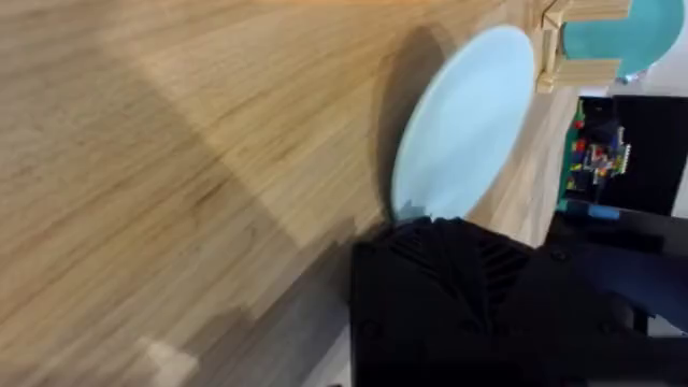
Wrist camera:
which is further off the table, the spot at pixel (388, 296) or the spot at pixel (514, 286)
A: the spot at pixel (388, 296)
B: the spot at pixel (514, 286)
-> B
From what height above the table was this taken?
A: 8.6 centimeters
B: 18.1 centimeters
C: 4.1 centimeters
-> A
